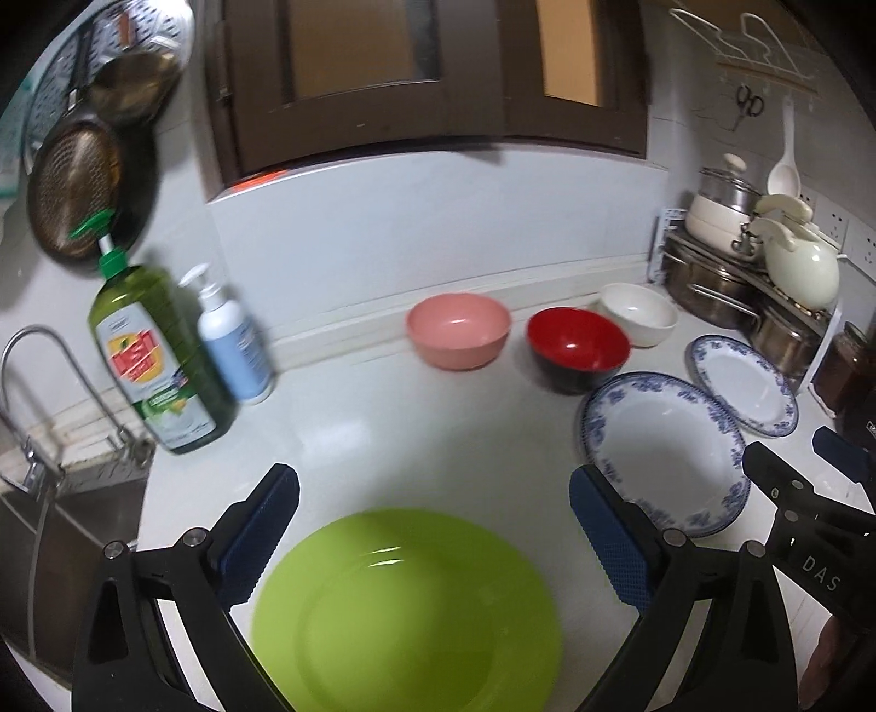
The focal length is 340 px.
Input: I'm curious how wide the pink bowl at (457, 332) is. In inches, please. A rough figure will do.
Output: My estimate is 5 in.
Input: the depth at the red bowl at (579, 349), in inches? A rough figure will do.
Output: Roughly 15 in from the viewpoint.
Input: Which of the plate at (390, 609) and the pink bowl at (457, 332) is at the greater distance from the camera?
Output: The pink bowl, it's more distant.
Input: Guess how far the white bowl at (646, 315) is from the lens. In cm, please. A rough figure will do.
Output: Roughly 45 cm from the viewpoint.
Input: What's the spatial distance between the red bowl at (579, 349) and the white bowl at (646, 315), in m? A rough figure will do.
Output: Close to 0.18 m.
